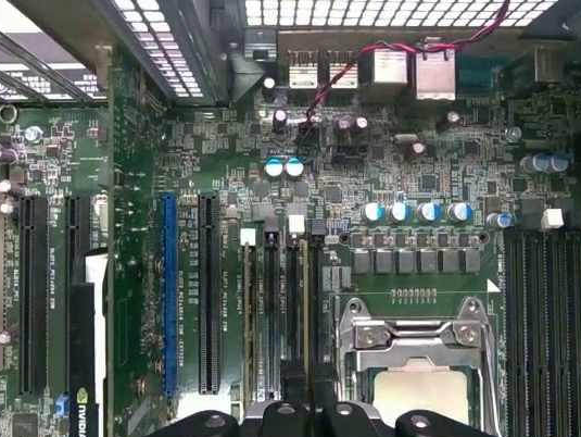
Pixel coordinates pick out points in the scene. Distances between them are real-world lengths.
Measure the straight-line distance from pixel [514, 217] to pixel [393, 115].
approximately 7 centimeters
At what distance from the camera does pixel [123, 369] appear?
approximately 14 centimeters
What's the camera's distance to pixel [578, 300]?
approximately 21 centimeters
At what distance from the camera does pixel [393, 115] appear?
approximately 21 centimeters
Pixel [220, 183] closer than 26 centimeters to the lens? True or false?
true
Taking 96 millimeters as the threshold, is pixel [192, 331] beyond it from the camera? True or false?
true
